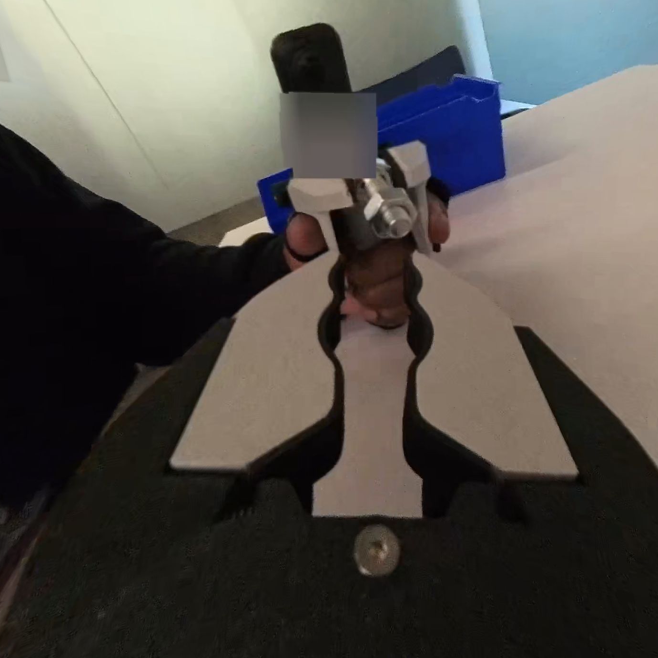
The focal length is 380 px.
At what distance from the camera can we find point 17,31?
1.097 meters

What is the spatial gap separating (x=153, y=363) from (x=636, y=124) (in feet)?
1.890

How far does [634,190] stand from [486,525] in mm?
355

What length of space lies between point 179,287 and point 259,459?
0.326m

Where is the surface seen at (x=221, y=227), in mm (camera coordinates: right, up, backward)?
(-378, 385, -1424)

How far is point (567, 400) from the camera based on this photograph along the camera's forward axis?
0.229ft

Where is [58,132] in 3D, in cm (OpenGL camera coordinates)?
(-83.1, 63.1, -124.5)

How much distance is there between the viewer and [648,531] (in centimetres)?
5.3

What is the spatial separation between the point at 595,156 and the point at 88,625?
0.474m

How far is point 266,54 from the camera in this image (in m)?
1.121

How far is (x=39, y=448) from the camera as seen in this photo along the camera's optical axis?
0.991 feet

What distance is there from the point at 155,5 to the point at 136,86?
23.3 cm

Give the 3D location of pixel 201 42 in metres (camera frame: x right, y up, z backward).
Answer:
(-0.376, 0.871, -1.107)

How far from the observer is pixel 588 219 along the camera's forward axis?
0.907 feet

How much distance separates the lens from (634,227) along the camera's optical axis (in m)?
0.247

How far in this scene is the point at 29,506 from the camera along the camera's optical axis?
0.289m

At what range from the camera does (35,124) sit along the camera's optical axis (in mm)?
1234
